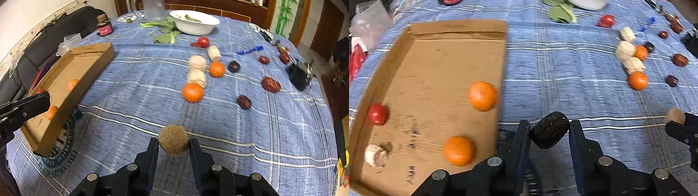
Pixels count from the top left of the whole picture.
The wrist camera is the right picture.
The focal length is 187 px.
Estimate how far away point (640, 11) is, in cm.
50.8
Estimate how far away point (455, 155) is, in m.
0.160
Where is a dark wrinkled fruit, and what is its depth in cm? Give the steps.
Position in the image: (550, 133)
Edge pixels: (535, 144), (564, 114)
Size in the image = sqrt((564 - 535)^2 + (144 - 114)^2) = 42 px
Physical size: about 2.7 cm
Depth = focal length * physical size / size in the image = 187 * 2.7 / 42 = 12.0 cm
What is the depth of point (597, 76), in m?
0.295
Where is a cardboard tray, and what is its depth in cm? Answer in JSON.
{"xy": [429, 42], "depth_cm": 29.8}
